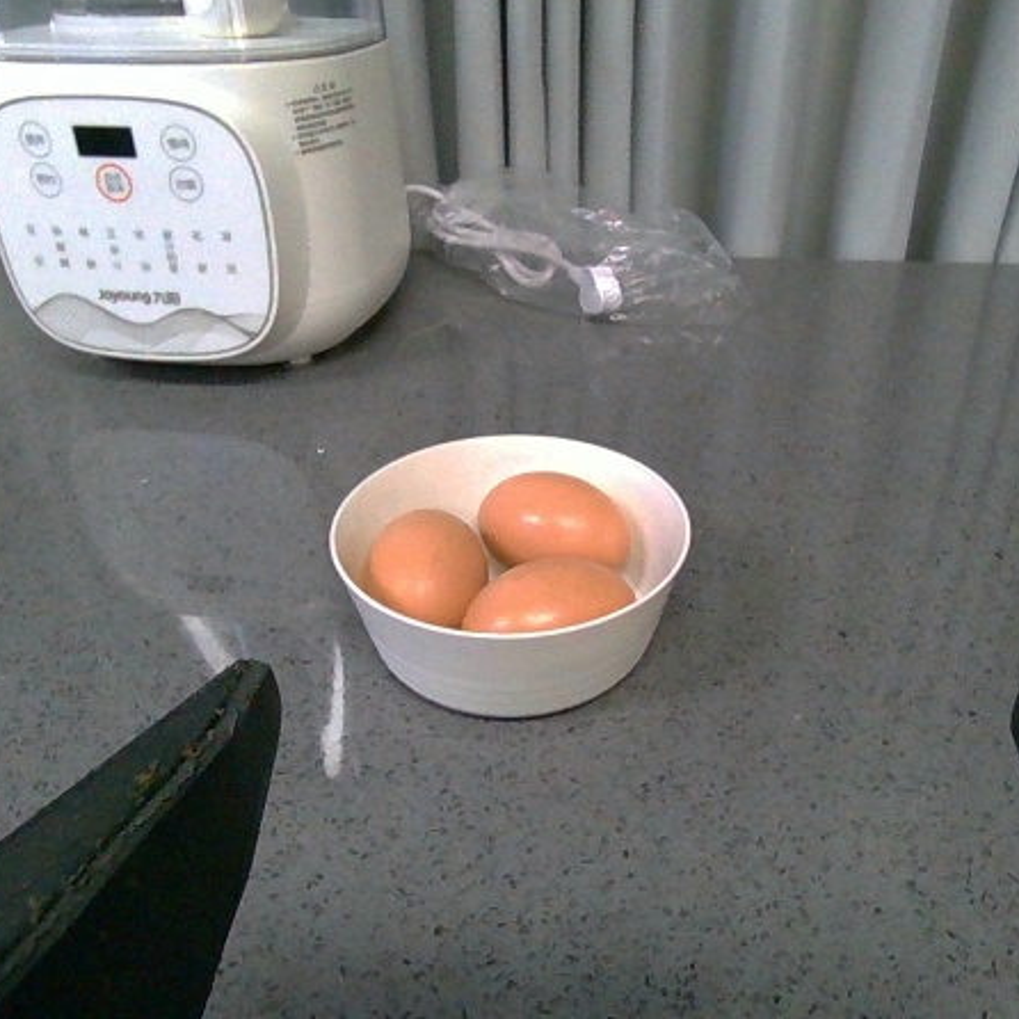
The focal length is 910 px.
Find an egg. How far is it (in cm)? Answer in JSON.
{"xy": [544, 595], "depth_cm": 27.6}
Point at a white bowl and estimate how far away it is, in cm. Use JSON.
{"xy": [549, 670], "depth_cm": 26.8}
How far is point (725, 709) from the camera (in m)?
0.29
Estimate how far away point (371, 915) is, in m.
0.23
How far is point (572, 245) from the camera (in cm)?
60.4
